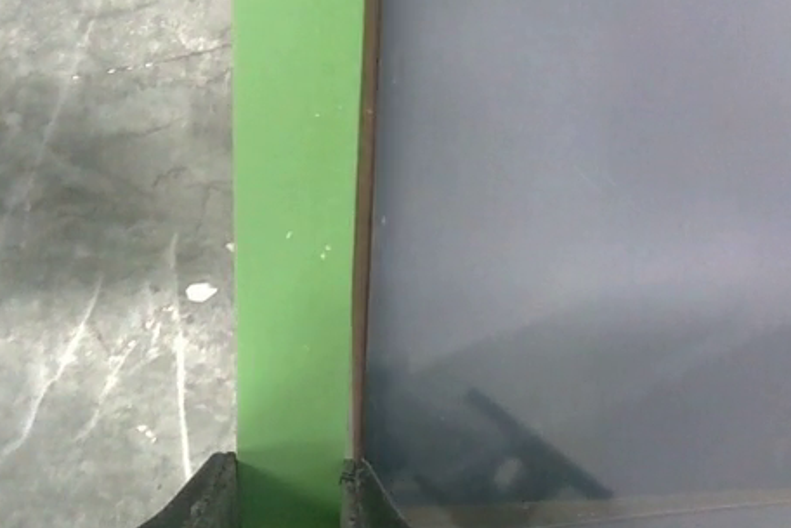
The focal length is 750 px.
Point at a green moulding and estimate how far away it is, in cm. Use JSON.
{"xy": [299, 0], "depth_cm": 11.8}
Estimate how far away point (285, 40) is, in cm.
12.0
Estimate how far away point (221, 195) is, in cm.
19.6
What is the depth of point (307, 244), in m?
0.130
